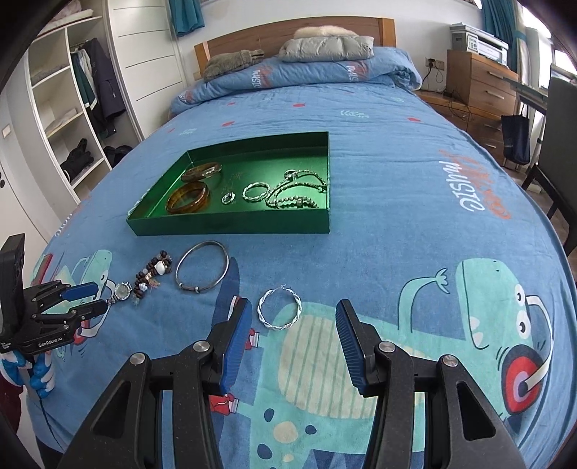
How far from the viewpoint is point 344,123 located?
48.6 cm

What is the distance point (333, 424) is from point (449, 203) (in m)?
0.289

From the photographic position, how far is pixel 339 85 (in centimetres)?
92.5

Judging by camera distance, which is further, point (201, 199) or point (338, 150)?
point (338, 150)

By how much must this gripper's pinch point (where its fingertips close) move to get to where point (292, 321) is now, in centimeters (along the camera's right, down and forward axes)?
(-0.2, 2.8, 5.2)

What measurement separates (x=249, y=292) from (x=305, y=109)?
626 millimetres

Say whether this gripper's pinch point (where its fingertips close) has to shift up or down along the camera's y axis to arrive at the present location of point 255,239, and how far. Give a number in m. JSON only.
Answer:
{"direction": "up", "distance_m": 0.044}

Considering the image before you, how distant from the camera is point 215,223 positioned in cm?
24.9

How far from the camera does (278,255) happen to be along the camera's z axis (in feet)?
0.747

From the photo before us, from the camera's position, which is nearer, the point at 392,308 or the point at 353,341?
the point at 353,341

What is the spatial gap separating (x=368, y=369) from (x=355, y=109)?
71.2 cm

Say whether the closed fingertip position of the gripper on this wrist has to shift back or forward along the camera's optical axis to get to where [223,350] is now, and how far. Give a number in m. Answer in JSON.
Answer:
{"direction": "back", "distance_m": 0.056}

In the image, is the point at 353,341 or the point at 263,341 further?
the point at 263,341

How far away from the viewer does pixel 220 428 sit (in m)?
0.129

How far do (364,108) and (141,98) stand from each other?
1.524 m

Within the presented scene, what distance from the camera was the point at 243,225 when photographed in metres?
0.246

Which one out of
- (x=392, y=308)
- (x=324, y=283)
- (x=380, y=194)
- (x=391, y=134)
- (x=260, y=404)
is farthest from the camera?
(x=391, y=134)

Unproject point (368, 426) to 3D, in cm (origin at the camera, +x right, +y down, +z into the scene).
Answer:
(5.6, 13.4, 11.7)

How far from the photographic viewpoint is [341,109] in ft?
1.924

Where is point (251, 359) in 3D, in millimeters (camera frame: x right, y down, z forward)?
(-35, 94, 167)

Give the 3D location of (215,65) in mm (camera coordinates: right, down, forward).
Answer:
(-484, -1128, 979)

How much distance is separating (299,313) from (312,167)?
0.236m

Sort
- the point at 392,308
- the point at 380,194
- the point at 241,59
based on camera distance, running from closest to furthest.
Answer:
the point at 392,308 < the point at 380,194 < the point at 241,59

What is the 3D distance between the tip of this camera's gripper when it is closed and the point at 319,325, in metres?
0.059

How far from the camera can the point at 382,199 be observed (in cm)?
26.5

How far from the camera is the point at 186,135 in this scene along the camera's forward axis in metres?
0.628

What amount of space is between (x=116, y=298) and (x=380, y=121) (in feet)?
2.191
